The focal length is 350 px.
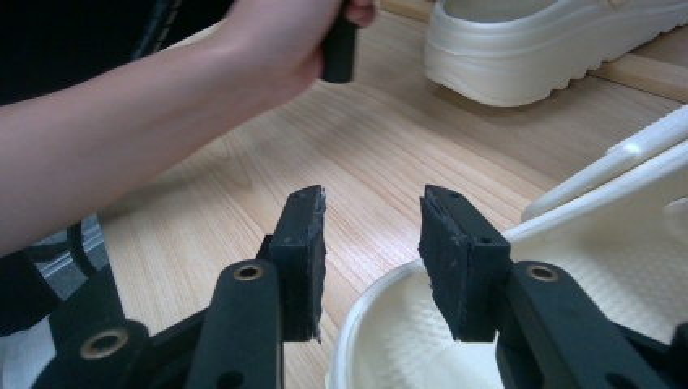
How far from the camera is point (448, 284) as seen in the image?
0.084 m

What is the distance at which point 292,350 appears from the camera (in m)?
0.166

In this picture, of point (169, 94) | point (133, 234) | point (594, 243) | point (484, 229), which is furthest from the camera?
point (133, 234)

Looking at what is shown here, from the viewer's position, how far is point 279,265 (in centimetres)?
7.4

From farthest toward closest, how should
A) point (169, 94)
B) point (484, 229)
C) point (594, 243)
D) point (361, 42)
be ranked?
1. point (361, 42)
2. point (169, 94)
3. point (594, 243)
4. point (484, 229)

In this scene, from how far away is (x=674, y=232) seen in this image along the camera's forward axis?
0.135 metres

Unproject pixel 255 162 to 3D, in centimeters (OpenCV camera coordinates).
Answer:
(-6.4, -2.3, 25.9)

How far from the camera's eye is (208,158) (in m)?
0.275

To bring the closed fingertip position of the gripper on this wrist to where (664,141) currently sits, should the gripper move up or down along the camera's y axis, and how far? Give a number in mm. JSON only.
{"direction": "up", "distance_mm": 21}

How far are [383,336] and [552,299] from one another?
74 mm

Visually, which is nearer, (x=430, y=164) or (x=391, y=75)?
(x=430, y=164)

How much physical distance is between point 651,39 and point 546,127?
0.112 metres

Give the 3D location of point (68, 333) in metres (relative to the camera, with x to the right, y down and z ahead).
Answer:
(-0.218, 0.111, 0.278)

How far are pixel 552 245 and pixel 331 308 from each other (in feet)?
0.336

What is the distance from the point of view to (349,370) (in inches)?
4.30

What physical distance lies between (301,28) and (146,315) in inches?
7.12

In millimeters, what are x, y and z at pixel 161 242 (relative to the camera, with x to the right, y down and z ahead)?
(-118, 31, 228)

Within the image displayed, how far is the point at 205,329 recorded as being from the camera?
0.056 meters

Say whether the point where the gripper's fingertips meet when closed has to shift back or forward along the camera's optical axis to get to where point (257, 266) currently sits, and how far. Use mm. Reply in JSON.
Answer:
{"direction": "back", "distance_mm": 41}

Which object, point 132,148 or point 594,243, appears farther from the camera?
point 132,148

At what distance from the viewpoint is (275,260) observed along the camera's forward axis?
7.4 centimetres

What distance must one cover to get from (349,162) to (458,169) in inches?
2.76

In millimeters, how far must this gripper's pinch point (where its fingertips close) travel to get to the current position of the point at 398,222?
91

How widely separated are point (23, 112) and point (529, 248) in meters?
0.256

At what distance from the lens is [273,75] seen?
7.91 inches

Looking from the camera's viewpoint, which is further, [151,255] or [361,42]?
[361,42]

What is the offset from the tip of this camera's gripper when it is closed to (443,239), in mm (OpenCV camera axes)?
(15, 4, -27)
